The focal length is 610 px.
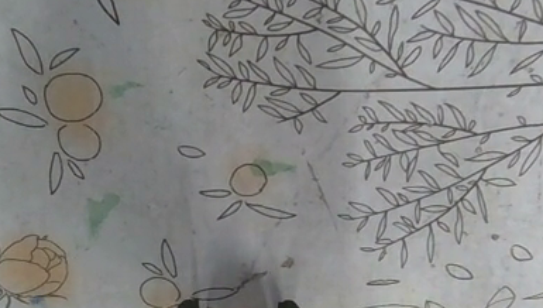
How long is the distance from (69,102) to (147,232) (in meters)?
0.035

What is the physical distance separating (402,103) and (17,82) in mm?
85

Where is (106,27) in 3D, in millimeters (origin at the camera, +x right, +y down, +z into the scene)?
(-35, -26, 131)

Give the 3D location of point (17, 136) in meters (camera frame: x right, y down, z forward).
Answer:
(-0.057, -0.004, 0.136)

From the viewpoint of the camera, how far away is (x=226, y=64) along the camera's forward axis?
13.4 centimetres

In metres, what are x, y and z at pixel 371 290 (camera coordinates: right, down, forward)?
(0.025, 0.034, 0.150)

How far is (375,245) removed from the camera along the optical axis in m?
0.146

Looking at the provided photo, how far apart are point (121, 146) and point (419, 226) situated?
72mm

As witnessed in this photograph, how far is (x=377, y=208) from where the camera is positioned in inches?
5.67

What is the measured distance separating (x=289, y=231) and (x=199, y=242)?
2.2 cm

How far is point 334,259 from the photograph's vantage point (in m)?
0.147

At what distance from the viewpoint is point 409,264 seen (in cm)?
14.8

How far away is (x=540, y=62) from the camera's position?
13.7 cm

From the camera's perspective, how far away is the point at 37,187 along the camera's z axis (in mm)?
139

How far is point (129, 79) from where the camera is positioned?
0.440ft

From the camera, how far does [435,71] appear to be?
0.137 m

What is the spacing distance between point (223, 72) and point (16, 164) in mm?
52

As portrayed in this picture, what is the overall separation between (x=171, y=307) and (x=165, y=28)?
6.7 centimetres
